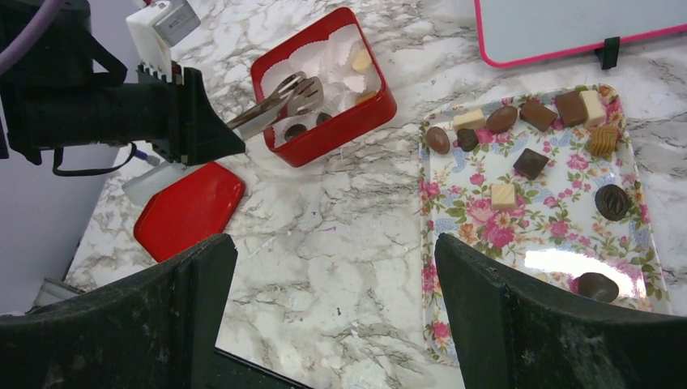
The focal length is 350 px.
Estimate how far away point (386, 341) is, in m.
0.397
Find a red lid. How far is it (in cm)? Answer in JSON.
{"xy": [187, 214], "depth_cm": 58.5}
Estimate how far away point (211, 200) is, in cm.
57.2
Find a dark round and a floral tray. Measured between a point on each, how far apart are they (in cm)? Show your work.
Dark round: pixel (612, 198), depth ≈ 33.8 cm
Floral tray: pixel (552, 238), depth ≈ 36.0 cm
Gap across the image ≈ 6.2 cm
Depth gap = 36.0 - 33.8 = 2.2 cm
Distance = sqrt(gap across the image^2 + depth gap^2) = sqrt(6.2^2 + 2.2^2) = 6.6 cm
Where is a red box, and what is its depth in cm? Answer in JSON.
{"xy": [370, 113], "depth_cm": 46.5}
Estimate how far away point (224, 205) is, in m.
0.557
